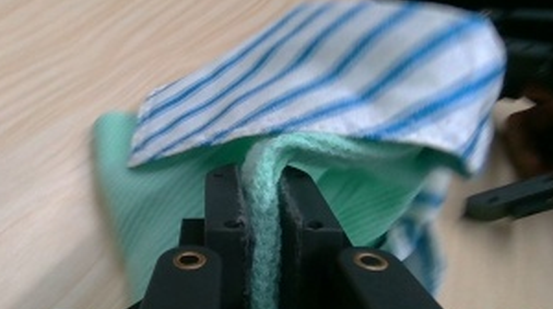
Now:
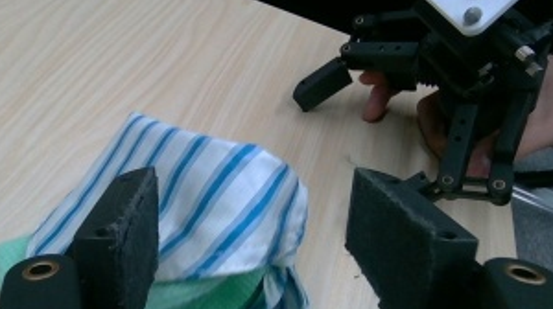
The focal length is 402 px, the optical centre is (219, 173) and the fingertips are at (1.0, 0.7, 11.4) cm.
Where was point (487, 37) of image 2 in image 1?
out of view
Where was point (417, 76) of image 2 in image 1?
[537, 82]
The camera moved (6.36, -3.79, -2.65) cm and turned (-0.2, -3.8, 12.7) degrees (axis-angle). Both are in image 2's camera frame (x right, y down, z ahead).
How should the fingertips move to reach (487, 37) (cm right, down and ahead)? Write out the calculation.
Same point in image 1: out of view, so can't triangulate
Estimated depth ~ 19.8 cm
Right of the camera ~ 13.4 cm
Down from the camera ~ -6.8 cm
From the fingertips = (right, down, depth) - fingertips = (13.4, -6.8, 19.8) - (1.0, 0.7, 11.4) = (12.4, -7.5, 8.4) cm
Between the fingers? no
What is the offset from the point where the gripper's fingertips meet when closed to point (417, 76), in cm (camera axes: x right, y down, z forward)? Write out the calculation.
Same point in image 1: (537, 82)
Lens distortion: small
Without the rotation = (537, 82) rotated by (0.2, 3.8, -12.7) degrees = (553, 1)
Disparity in x = 553 - 417 = 136 px
Pixels from centre = 553 - 219 = 334 px
Depth = (focal length * move right - pixels from centre * move ahead) / disparity = (402 * 6.36 - 334 * (-2.65)) / 136 = (2556.72 - (-885.1)) / 136 = 3441.82 / 136 = 25.3 cm
Right of the camera ~ 12.6 cm
Down from the camera ~ -6.2 cm
From the fingertips = (right, down, depth) - fingertips = (12.6, -6.2, 25.3) - (1.0, 0.7, 11.4) = (11.6, -6.9, 13.9) cm
Between the fingers? no
